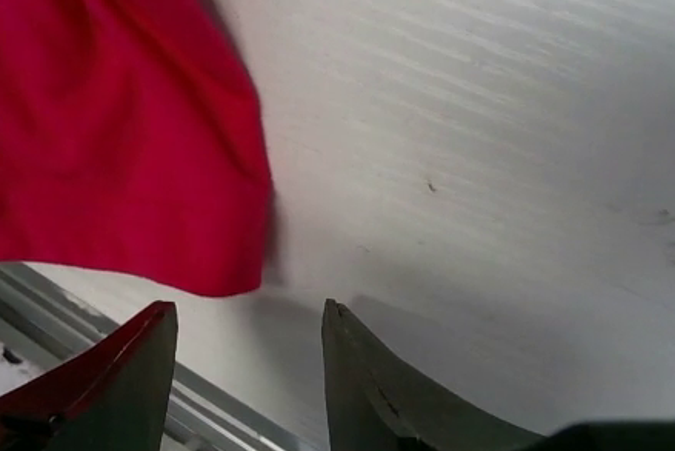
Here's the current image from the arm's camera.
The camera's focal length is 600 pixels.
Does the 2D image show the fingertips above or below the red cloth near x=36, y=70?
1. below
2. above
1
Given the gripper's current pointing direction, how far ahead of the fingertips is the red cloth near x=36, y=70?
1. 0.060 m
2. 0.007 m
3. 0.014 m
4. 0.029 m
1
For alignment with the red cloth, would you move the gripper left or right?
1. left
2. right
1
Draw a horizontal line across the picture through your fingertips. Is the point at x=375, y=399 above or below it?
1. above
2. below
2
